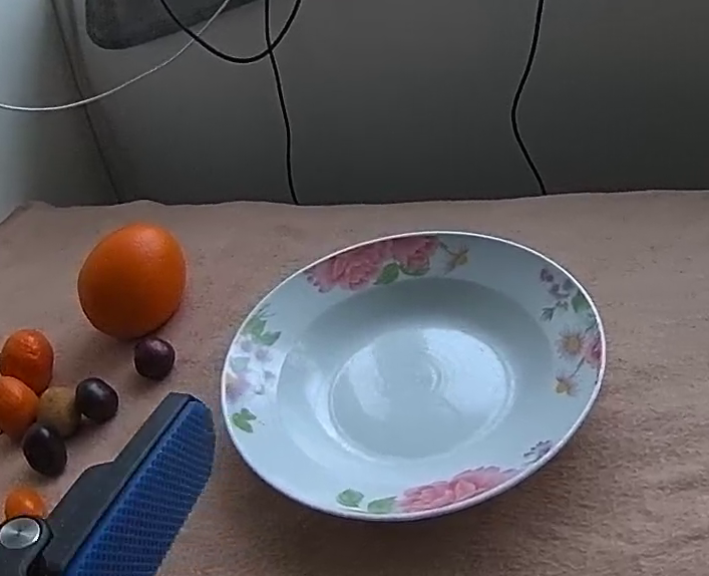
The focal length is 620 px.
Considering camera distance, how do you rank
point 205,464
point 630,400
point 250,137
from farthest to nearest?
point 250,137 → point 630,400 → point 205,464

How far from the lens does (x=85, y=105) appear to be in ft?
2.157

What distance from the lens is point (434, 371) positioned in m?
0.305

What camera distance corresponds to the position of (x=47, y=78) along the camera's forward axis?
597 millimetres

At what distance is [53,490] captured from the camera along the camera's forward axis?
0.290 m

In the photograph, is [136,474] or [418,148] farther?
[418,148]

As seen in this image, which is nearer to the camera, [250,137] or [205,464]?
[205,464]

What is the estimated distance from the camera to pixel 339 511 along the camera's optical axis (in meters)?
0.221

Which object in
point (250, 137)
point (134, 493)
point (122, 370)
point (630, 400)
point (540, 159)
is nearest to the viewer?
point (134, 493)

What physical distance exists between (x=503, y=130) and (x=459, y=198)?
0.269ft

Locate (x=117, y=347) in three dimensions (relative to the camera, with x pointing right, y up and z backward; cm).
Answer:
(-15.3, -4.0, -37.6)

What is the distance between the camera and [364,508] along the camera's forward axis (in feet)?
0.730

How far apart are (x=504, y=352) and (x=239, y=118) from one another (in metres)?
0.401

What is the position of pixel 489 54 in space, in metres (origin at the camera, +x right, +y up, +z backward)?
(0.111, 0.197, -0.485)

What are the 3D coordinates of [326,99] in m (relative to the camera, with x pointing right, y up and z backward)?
(-0.029, 0.172, -0.551)

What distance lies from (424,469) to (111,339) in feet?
0.764

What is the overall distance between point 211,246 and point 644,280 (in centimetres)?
29.5

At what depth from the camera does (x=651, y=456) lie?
237 mm

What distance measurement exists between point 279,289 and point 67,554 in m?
0.264

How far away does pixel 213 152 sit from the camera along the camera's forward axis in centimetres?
62.8

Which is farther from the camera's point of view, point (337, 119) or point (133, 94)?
point (133, 94)

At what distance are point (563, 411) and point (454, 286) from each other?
111mm

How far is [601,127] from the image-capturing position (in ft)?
1.620
